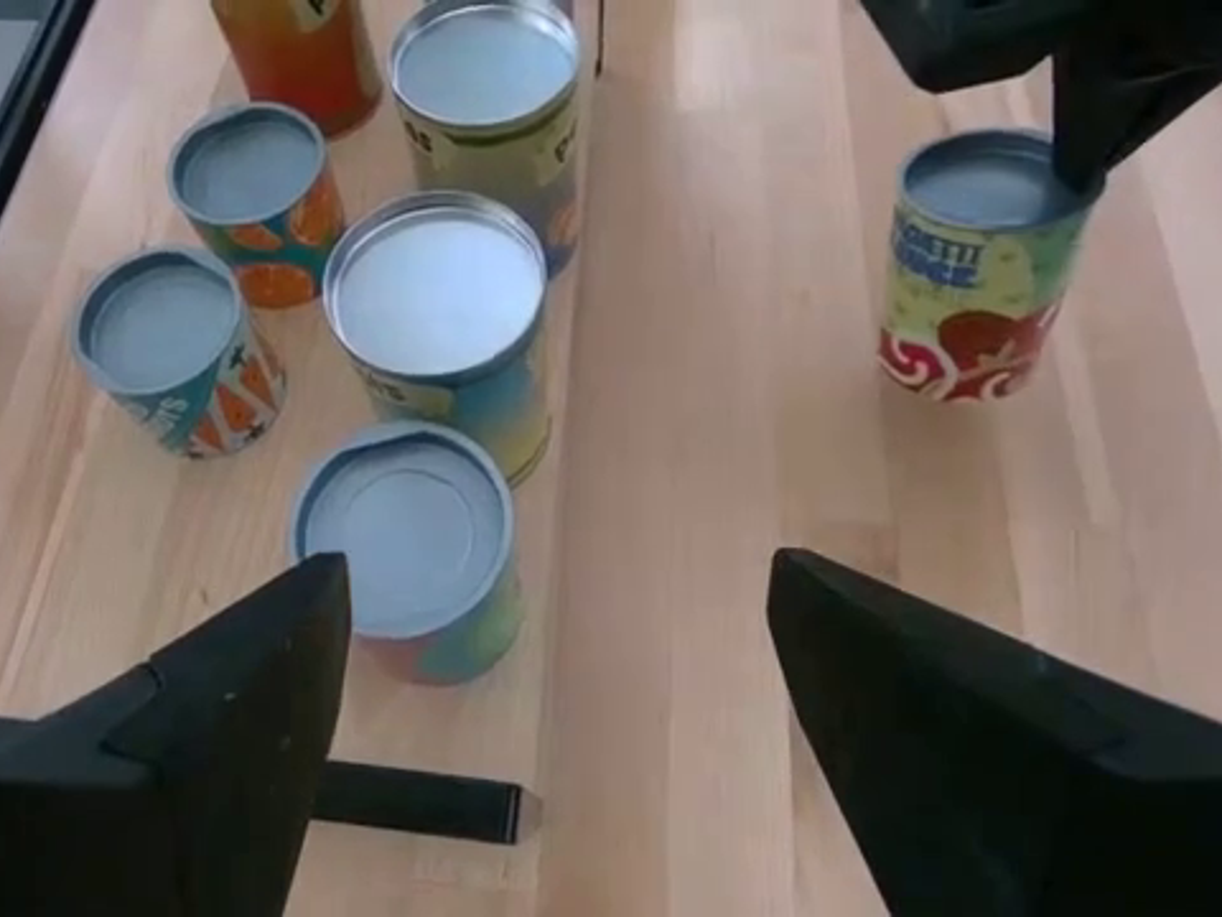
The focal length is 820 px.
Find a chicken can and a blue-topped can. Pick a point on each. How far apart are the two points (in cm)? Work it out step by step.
Chicken can: pixel (484, 52), depth: about 29.1 cm
Blue-topped can: pixel (174, 355), depth: about 30.0 cm
Gap in the image plane: about 15.6 cm
Depth gap = 30.0 - 29.1 = 0.9 cm
Total distance = sqrt(gap in the image plane^2 + depth gap^2) = sqrt(15.6^2 + 0.9^2) = 15.6 cm
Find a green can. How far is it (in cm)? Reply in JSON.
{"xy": [989, 225], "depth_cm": 27.9}
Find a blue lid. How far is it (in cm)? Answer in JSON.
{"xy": [406, 497], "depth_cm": 24.0}
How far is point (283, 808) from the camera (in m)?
0.08
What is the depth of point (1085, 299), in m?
0.39
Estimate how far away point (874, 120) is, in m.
0.45
